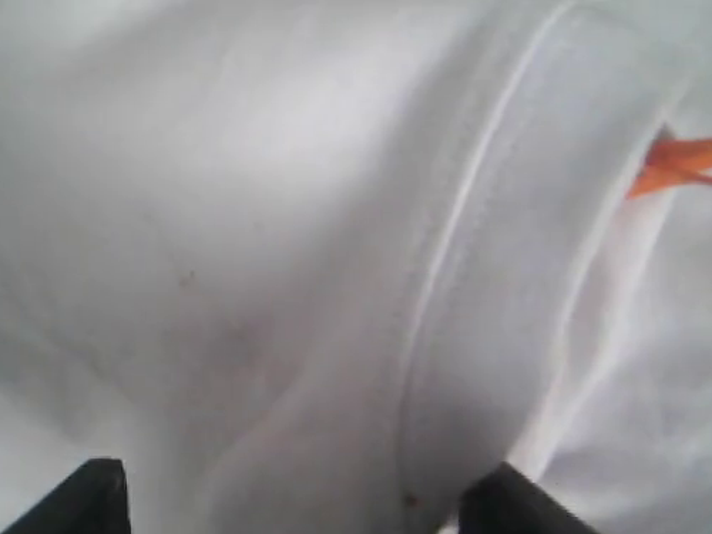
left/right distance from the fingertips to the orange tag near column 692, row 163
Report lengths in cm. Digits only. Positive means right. 6.6
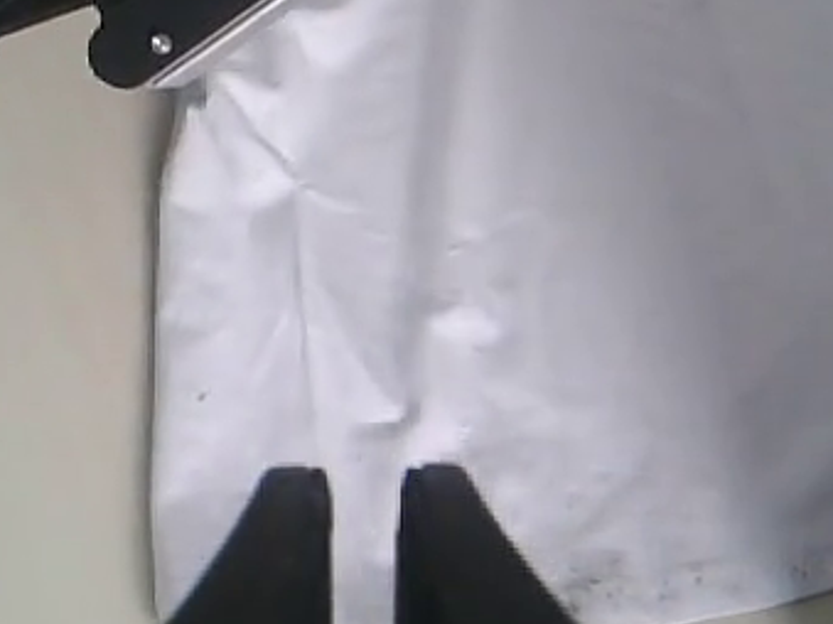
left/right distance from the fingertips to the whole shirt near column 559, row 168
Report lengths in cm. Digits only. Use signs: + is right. 9.0
